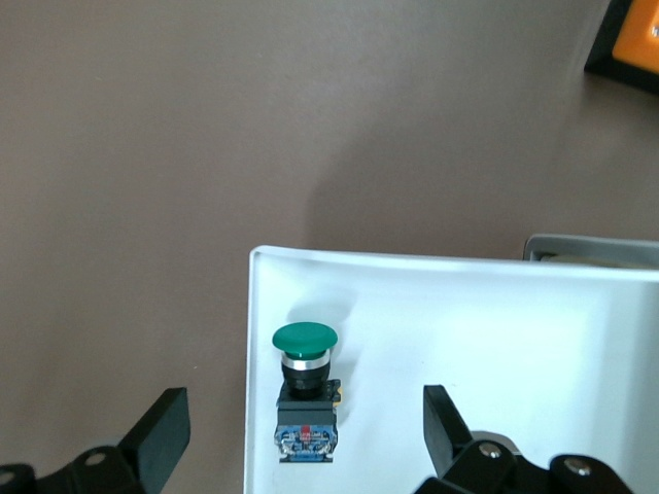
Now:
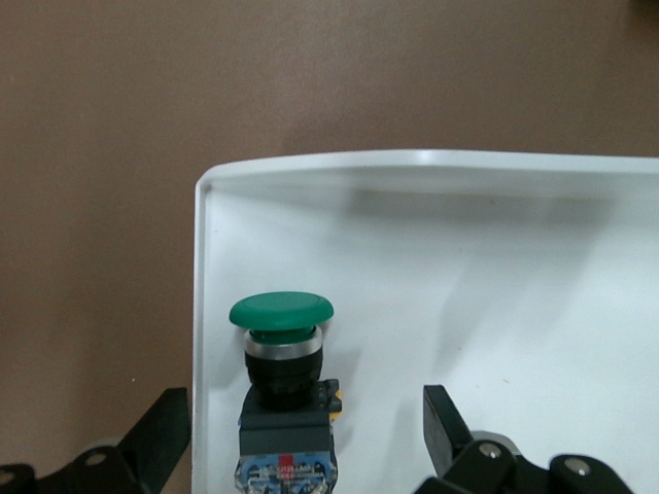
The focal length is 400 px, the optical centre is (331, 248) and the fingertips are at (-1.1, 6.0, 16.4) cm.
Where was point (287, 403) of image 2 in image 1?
[306, 395]
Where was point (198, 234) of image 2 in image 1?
[250, 280]
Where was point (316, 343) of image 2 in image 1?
[326, 358]
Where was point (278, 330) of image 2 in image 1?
[302, 353]
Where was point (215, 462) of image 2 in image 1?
[261, 428]
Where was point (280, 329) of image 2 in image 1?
[303, 352]
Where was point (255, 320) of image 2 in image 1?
[288, 345]
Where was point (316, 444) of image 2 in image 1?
[324, 420]
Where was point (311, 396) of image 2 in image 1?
[322, 391]
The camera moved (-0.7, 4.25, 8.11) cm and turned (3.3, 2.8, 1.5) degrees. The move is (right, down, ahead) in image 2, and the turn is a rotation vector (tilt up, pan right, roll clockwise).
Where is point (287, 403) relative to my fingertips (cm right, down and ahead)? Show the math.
Match in image 1: (306, 395)
Lens distortion: small
Corrected for the turn = (306, 395) rotated by (-3.3, -2.8, -1.5) degrees = (290, 423)
Disparity in y = 423 − 403 = 20 px
Pixels from centre = 423 − 248 = 175 px
Depth = (focal length × move down − pixels from centre × move ahead) / disparity = (400 × 4.25 − 175 × 8.11) / 20 = (1700 − 1419.25) / 20 = 280.75 / 20 = 14.0 cm
Right of the camera = (x − centre x) × depth / focal length = (287 − 331) × 14.0 / 400 = -1.5 cm
Down from the camera = (y − centre y) × depth / focal length = (403 − 248) × 14.0 / 400 = 5.4 cm
From the fingertips = (right, down, depth) − fingertips = (-1.5, 5.4, 14.0) − (-1.1, 6.0, 16.4) = (-0.4, -0.6, -2.4) cm
Between the fingers? yes
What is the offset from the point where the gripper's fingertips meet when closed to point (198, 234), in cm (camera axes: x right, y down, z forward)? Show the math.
Match in image 1: (250, 280)
Lens distortion: small
Corrected for the turn = (250, 280) rotated by (-3.3, -2.8, -1.5) degrees = (230, 306)
Disparity in y = 306 − 234 = 72 px
Pixels from centre = 306 − 248 = 58 px
Depth = (focal length × move down − pixels from centre × move ahead) / disparity = (400 × 4.25 − 58 × 8.11) / 72 = (1700 − 470.38) / 72 = 1229.62 / 72 = 17.1 cm
Right of the camera = (x − centre x) × depth / focal length = (198 − 331) × 17.1 / 400 = -5.7 cm
Down from the camera = (y − centre y) × depth / focal length = (234 − 248) × 17.1 / 400 = -0.6 cm
From the fingertips = (right, down, depth) − fingertips = (-5.7, -0.6, 17.1) − (-1.1, 6.0, 16.4) = (-4.6, -6.6, 0.7) cm
Between the fingers? no
